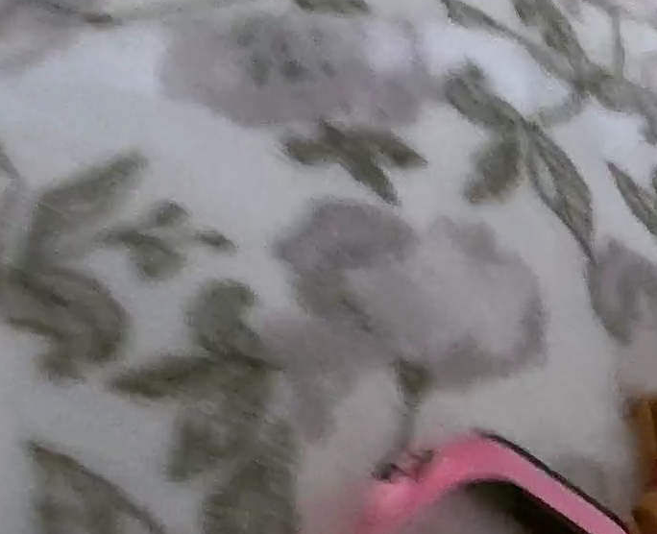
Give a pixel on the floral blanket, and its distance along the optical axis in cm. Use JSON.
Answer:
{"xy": [65, 279], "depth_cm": 12.5}

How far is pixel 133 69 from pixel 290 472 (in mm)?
114

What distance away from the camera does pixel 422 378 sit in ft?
0.43

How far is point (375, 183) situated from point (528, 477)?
0.263ft

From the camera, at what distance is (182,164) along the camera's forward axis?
14.3cm

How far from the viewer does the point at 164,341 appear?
12.3 cm

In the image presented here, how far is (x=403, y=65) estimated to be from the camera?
0.17 metres

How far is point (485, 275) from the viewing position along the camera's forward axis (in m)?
0.15

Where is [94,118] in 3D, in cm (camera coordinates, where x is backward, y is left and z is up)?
(-14.4, 5.9, 4.2)

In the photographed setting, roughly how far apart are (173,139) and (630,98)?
157 millimetres

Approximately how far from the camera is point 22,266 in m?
0.12

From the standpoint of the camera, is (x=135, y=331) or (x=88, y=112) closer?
(x=135, y=331)

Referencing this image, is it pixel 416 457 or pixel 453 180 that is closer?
pixel 416 457

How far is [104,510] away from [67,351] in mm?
35

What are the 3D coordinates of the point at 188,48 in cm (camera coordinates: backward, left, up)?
(-15.6, 3.6, 6.3)

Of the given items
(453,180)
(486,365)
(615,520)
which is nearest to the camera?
(615,520)

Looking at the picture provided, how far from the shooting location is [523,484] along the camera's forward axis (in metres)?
0.11

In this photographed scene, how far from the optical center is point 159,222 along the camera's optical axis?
13.5 centimetres
